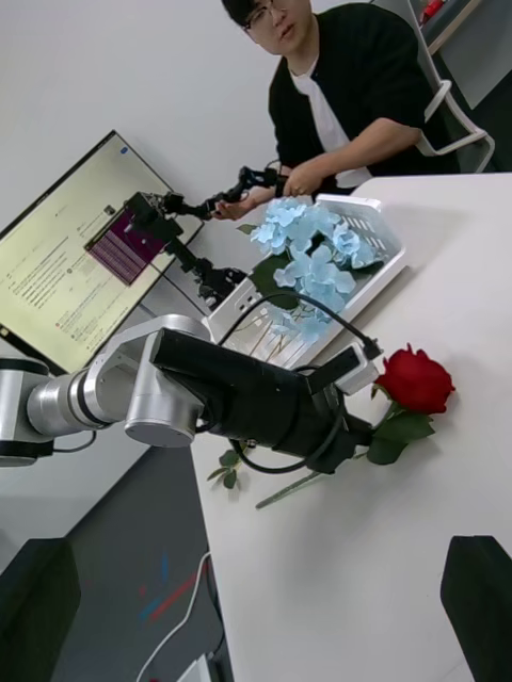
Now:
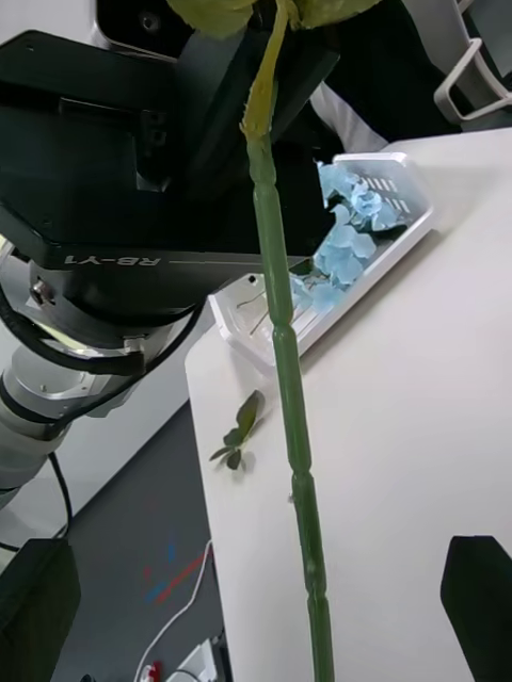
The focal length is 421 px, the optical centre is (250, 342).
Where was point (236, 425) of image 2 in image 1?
[231, 447]
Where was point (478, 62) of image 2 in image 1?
[448, 101]
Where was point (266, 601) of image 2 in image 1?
[262, 608]
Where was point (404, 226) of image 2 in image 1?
[381, 262]
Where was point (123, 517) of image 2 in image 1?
[116, 535]
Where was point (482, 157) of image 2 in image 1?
[449, 200]
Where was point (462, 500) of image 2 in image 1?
[429, 513]
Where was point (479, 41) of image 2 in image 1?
[449, 82]
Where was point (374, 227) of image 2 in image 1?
[354, 265]
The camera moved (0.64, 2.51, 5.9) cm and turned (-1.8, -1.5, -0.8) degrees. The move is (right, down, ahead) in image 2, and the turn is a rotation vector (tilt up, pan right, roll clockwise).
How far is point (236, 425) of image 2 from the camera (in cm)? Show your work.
Same point in image 1: (231, 447)
Lens distortion: small
Without the rotation = (231, 447) rotated by (1.8, 1.5, 0.8) degrees = (241, 433)
Shift in y = 433 − 425 = 8 px, too small to triangulate
Depth by eye ≈ 68.2 cm
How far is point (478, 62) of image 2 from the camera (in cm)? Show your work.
Same point in image 1: (448, 101)
Lens distortion: too large to triangulate
Depth by eye ≈ 119.1 cm
